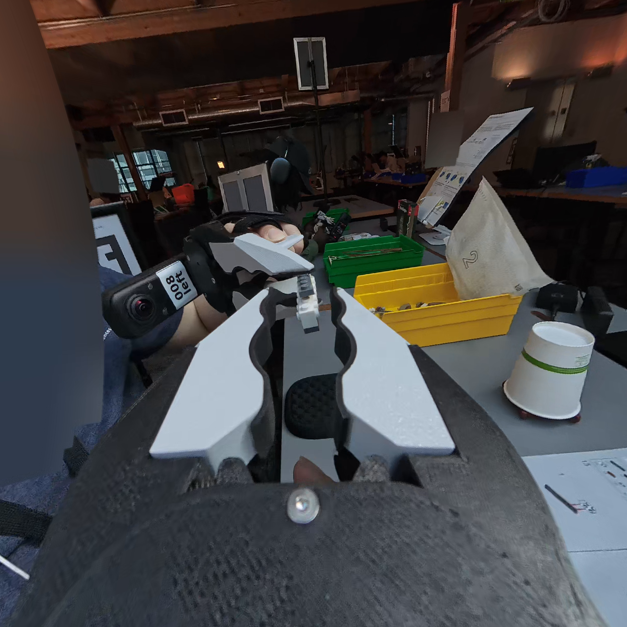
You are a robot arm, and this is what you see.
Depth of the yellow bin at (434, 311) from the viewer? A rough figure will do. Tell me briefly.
The yellow bin at (434, 311) appears at a camera distance of 53 centimeters.
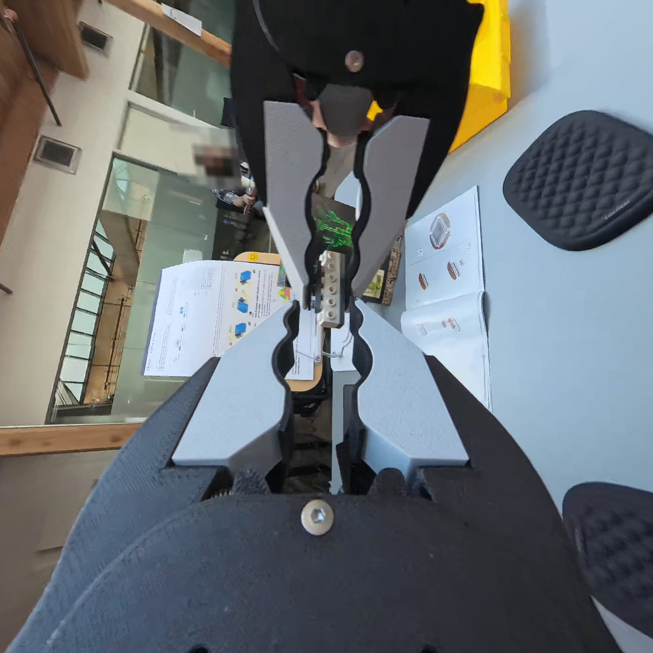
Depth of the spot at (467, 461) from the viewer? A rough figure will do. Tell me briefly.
The spot at (467, 461) appears at a camera distance of 6 centimeters.
